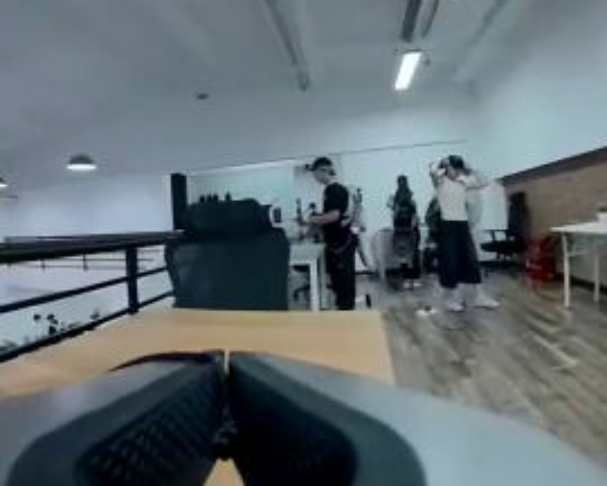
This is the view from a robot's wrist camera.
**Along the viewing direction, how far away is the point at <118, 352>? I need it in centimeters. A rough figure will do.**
The camera is 72 centimeters from the point at <118, 352>.

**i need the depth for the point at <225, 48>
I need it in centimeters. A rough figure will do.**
The point at <225, 48> sits about 397 centimeters away.

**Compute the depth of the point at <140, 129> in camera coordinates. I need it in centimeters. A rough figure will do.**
It's about 490 centimeters away.

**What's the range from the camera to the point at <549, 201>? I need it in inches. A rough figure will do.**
I'd estimate 150 inches.

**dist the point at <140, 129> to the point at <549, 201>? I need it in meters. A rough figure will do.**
5.94 meters

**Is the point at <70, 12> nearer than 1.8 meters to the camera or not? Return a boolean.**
False

